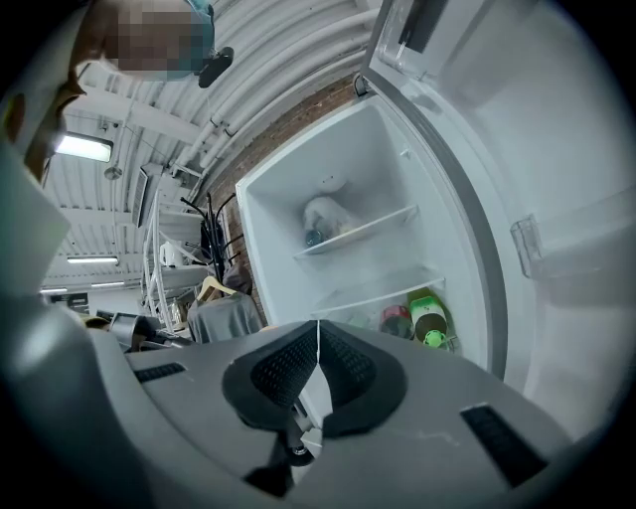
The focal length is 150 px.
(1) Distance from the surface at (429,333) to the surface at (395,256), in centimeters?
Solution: approximately 38.0 cm
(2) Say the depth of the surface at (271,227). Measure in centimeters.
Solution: approximately 46.5 cm
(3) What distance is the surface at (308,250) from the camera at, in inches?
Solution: approximately 19.0 in
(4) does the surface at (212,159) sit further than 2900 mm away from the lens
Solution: no
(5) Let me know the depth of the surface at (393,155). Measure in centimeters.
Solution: approximately 34.3 cm
